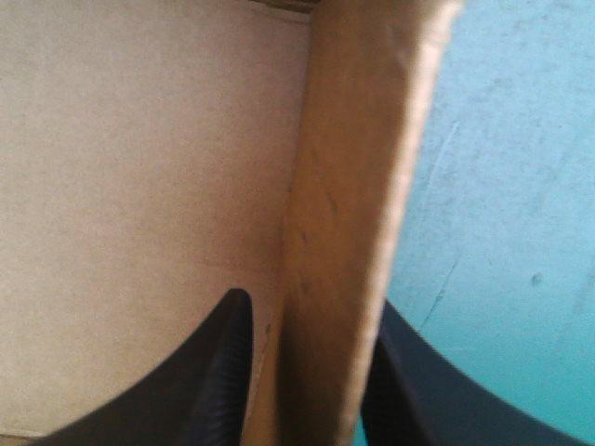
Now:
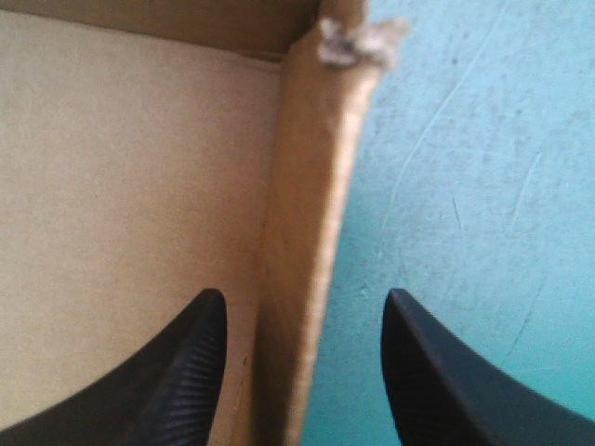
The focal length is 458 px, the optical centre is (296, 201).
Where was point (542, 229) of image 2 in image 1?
[457, 204]
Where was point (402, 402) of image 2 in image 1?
on the gripper
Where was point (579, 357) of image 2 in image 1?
[493, 340]
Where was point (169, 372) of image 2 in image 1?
on the gripper
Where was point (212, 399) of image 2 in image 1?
on the gripper
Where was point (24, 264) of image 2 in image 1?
out of view
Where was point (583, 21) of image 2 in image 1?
out of view
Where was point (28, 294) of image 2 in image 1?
out of view
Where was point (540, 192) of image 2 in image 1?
[456, 164]
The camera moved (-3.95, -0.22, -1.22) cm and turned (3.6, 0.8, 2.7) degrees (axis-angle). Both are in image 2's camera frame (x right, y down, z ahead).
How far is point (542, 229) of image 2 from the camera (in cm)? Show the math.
Same point in image 1: (457, 204)
Lens distortion: small
Corrected for the turn = (457, 204) rotated by (-3.6, -0.8, -2.7) degrees = (451, 225)
Parallax in x = 451 - 542 = -91 px
Pixels from centre = 451 - 296 = 155 px
Depth = (focal length * move right - pixels from centre * move ahead) / parallax = (458 * (-3.95) - 155 * (-1.22)) / (-91) = (-1809.1 - (-189.1)) / (-91) = -1620 / (-91) = 17.8 cm
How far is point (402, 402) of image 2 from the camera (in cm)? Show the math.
Same point in image 1: it moves with the camera, so can't triangulate
Estimated depth ≈ 10.2 cm
